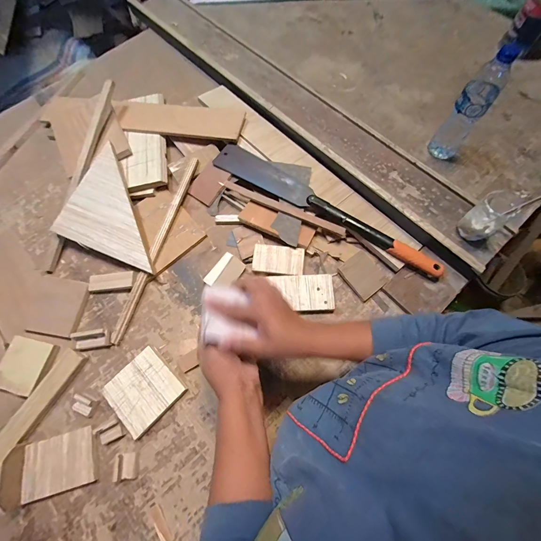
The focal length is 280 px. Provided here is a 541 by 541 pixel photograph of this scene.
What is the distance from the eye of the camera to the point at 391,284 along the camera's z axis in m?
0.58

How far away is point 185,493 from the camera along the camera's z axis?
48.2cm

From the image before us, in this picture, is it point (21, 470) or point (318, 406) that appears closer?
point (318, 406)

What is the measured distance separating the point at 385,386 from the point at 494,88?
2.158 feet

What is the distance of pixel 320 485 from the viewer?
0.867 ft

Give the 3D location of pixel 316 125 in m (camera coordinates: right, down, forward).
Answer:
(0.121, -0.377, 0.737)

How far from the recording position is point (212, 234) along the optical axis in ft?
2.16

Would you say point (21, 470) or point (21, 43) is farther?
point (21, 43)

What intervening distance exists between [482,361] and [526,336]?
0.223 feet

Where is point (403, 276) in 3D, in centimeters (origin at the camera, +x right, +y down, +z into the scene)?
(27.6, 1.3, 58.8)

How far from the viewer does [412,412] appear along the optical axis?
24.1 centimetres

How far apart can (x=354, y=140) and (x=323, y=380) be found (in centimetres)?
57.0

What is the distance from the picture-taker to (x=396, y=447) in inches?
8.94

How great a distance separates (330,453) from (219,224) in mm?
507

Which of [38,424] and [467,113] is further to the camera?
[467,113]

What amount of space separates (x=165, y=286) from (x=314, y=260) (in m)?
0.33

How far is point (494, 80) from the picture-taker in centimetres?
56.0

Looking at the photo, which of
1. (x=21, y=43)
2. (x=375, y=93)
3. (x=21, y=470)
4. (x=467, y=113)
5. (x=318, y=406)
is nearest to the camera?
(x=318, y=406)

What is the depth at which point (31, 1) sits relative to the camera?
4.014ft

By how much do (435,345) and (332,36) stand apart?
3.199ft

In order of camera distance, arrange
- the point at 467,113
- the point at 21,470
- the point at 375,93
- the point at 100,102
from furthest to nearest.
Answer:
1. the point at 375,93
2. the point at 100,102
3. the point at 467,113
4. the point at 21,470

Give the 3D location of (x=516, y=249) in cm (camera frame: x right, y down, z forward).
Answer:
(91.8, -7.8, 105.6)

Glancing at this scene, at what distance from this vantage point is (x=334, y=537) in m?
0.20
